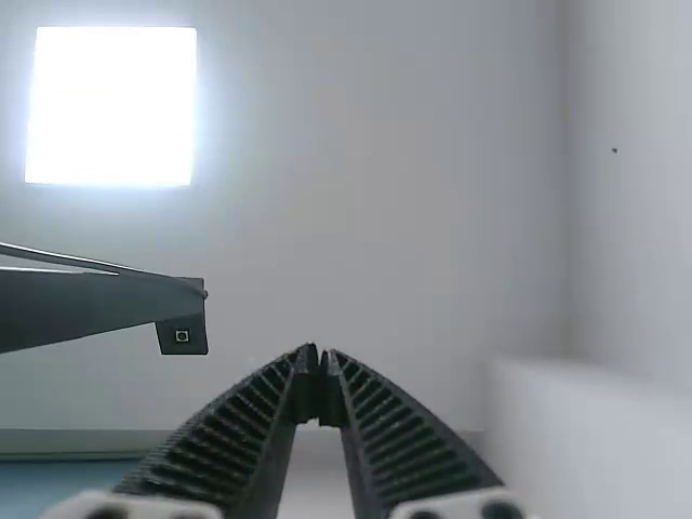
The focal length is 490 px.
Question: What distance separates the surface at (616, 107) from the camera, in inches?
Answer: 39.7 inches

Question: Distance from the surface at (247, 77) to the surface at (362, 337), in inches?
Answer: 25.8 inches

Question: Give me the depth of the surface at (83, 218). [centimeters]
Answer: 111.6 centimeters

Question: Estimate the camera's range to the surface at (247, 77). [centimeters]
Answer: 111.6 centimeters

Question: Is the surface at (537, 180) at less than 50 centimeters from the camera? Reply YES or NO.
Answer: NO

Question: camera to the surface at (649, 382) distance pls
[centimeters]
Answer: 88.8 centimeters

